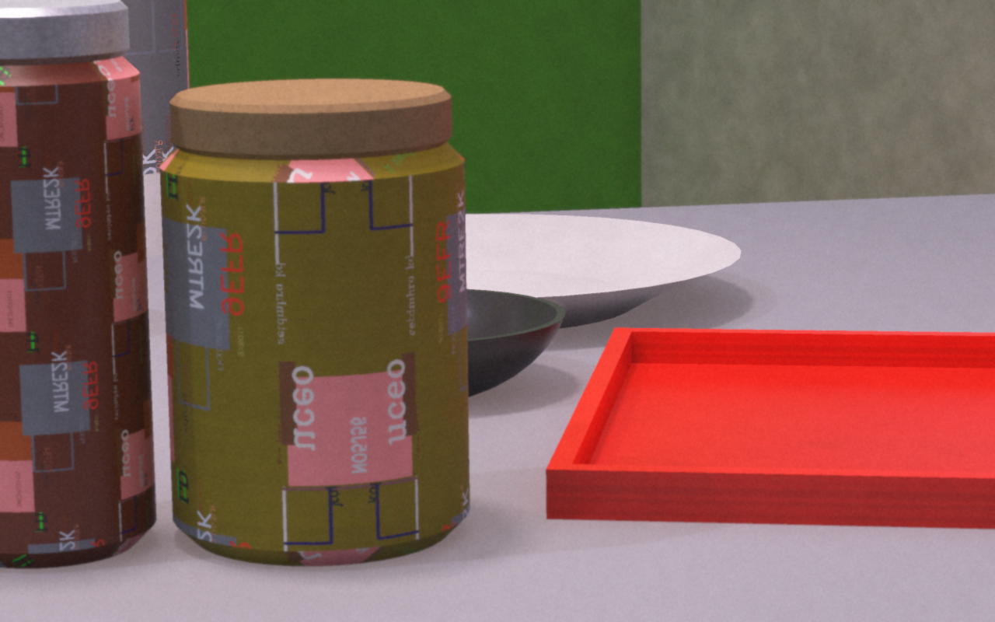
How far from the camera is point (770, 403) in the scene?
0.897 meters

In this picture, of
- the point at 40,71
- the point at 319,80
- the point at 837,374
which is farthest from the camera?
the point at 837,374

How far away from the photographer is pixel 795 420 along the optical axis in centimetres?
87.1

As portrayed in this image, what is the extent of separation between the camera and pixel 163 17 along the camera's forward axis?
123.8 cm

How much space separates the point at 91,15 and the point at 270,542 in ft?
0.494

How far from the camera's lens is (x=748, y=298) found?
1.117 metres

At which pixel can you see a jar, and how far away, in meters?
(315, 319), 0.696 meters

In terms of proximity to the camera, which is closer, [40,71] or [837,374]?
[40,71]

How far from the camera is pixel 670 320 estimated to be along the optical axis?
1.068 metres

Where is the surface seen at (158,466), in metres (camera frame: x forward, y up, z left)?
(0.830, -0.050, 0.108)

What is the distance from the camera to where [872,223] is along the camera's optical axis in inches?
52.12

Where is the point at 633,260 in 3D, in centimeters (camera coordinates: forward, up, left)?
(115.3, 2.3, -6.1)

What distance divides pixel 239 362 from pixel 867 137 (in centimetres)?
327.4

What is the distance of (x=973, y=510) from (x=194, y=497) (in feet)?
0.727

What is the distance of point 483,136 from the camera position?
4.210 metres

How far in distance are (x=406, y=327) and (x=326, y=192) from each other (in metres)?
0.044

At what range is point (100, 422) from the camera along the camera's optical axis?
710 mm

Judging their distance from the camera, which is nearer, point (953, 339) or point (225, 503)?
point (225, 503)
